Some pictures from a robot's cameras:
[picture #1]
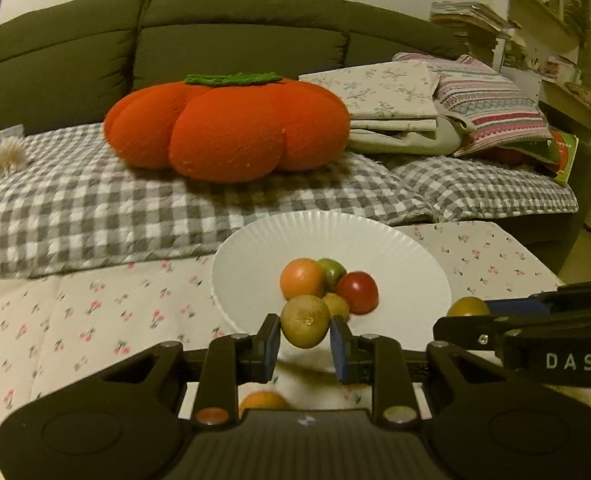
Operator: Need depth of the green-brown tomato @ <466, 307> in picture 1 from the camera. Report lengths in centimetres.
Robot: 15.8 cm.
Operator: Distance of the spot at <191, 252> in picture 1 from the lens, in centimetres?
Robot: 32.3 cm.
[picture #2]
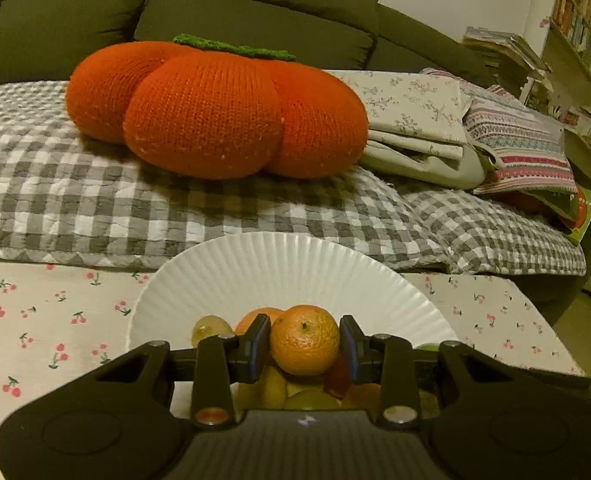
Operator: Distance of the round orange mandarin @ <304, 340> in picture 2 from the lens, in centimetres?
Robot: 13.8 cm.
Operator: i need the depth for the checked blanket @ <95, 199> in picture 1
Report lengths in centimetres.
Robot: 31.0 cm.
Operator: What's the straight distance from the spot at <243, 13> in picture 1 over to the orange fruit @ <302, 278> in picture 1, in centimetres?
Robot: 77.5 cm.
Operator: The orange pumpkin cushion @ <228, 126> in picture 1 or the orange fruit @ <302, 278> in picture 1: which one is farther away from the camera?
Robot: The orange pumpkin cushion.
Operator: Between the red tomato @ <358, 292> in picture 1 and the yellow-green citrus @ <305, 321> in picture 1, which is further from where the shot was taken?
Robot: The red tomato.
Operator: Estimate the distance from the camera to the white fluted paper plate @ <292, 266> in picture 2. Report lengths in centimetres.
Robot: 24.5 cm.
